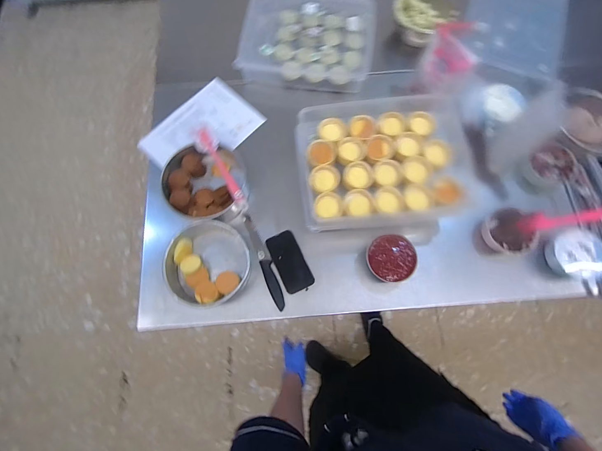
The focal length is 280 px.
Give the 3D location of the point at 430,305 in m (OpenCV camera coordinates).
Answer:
(0.313, 0.191, 0.682)

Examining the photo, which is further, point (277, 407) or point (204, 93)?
point (204, 93)

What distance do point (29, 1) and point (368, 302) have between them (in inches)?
99.79

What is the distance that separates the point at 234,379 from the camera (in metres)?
1.304

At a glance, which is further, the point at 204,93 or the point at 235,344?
the point at 235,344

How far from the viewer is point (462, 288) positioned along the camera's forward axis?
688 millimetres

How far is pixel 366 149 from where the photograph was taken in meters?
0.675

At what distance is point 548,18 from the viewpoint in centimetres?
87.5

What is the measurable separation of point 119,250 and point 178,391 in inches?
29.34

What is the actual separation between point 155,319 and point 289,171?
477mm

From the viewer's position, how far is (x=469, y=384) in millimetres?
1282

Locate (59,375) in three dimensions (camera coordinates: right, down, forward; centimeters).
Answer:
(-111.5, 69.1, 131.5)

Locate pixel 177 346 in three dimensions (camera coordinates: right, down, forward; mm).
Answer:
(-575, 566, 1331)

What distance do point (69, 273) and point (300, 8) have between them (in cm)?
155.7

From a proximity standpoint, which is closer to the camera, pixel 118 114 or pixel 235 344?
pixel 235 344

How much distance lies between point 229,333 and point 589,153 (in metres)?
1.402

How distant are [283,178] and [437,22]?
64.0 centimetres

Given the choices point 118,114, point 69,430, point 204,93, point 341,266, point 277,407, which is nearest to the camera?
point 277,407

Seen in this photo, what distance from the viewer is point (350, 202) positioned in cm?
64.2

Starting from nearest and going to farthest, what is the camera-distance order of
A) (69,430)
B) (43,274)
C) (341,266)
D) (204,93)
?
(341,266)
(204,93)
(69,430)
(43,274)

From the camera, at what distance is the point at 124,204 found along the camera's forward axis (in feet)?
4.893

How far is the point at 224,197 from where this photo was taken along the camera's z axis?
0.723m

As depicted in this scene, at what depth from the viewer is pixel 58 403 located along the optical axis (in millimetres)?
1257
